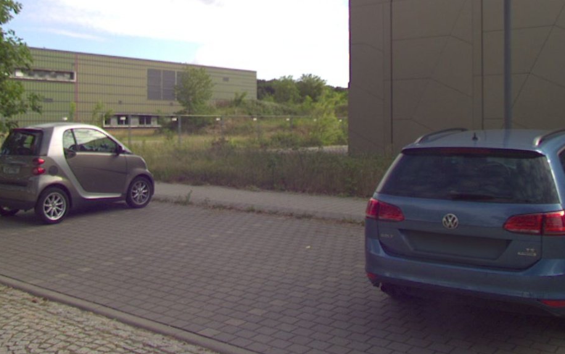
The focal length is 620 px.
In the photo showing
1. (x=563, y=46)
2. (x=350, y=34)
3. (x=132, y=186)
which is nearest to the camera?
(x=132, y=186)

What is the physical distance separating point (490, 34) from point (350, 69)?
4416 mm

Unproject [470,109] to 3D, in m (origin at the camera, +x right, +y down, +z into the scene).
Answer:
(5.34, -1.93, 18.45)

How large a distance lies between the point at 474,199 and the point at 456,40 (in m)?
15.0

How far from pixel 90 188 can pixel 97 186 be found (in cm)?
15

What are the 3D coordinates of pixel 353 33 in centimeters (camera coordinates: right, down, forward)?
(231, -457, 2033)

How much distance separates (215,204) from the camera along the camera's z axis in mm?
11552

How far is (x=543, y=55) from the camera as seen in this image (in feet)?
56.5

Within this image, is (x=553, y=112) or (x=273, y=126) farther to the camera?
(x=273, y=126)

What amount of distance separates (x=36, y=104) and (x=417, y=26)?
38.0ft

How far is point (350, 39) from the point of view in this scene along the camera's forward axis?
802 inches

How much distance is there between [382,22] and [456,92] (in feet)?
10.6

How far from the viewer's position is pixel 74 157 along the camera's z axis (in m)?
9.67

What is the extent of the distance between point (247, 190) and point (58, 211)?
4827 millimetres

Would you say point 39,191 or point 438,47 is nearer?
point 39,191

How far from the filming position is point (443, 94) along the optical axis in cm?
1883

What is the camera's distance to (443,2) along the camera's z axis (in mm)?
18568

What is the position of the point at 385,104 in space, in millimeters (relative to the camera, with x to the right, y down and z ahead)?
(3202, -2258, 19847)

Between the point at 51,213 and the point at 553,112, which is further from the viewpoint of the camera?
the point at 553,112

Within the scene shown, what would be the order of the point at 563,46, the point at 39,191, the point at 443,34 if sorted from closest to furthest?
the point at 39,191 → the point at 563,46 → the point at 443,34

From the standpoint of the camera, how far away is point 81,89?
74854 millimetres

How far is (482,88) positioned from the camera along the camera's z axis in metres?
18.2

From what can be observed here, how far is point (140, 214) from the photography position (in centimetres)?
1062
